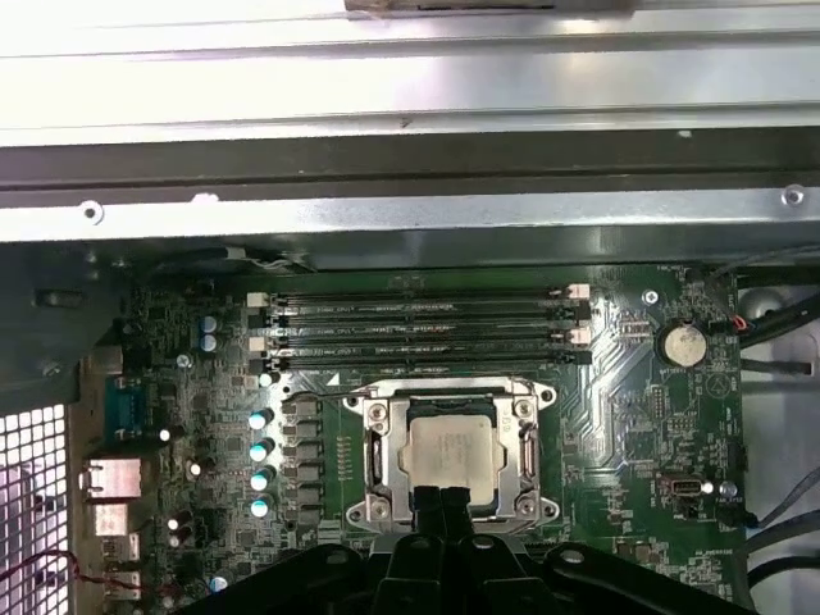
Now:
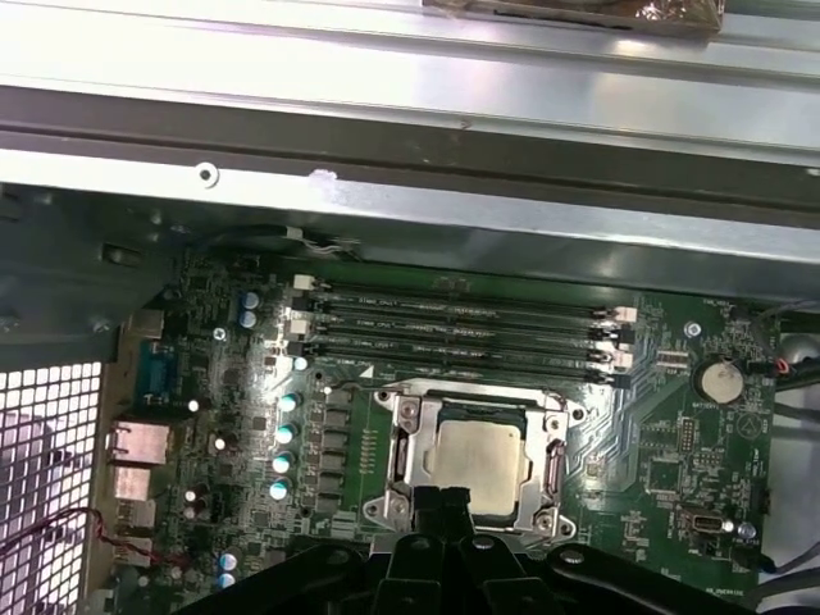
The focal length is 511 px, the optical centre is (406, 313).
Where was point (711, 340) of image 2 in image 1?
[670, 305]
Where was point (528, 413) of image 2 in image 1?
[496, 400]
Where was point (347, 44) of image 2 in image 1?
[277, 58]
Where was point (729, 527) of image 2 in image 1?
[708, 488]
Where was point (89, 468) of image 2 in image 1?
[64, 510]
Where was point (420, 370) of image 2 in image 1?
[386, 372]
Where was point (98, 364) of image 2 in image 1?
[59, 406]
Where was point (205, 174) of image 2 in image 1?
[90, 212]
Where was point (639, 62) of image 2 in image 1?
[570, 38]
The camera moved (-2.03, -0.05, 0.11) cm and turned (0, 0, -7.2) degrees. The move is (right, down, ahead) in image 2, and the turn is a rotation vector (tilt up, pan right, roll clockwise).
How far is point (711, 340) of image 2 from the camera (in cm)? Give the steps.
Same point in image 1: (670, 305)
Lens distortion: small
With the camera's turn undone = (670, 305) rotated by (0, 0, 7.2) degrees = (669, 338)
Parallax in x = 669 - 711 = -42 px
Pixels from centre = 669 - 406 = 263 px
Depth = (focal length * move right - pixels from centre * move ahead) / parallax = (511 * (-2.03) - 263 * 0.11) / (-42) = (-1037.33 - 28.93) / (-42) = -1066.26 / (-42) = 25.4 cm
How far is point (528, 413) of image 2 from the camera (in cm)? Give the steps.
Same point in image 1: (496, 400)
Lens distortion: small
With the camera's turn undone = (496, 400) rotated by (0, 0, 7.2) degrees = (484, 411)
Parallax in x = 484 - 528 = -44 px
Pixels from centre = 484 - 406 = 78 px
Depth = (focal length * move right - pixels from centre * move ahead) / parallax = (511 * (-2.03) - 78 * 0.11) / (-44) = (-1037.33 - 8.58) / (-44) = -1045.91 / (-44) = 23.8 cm
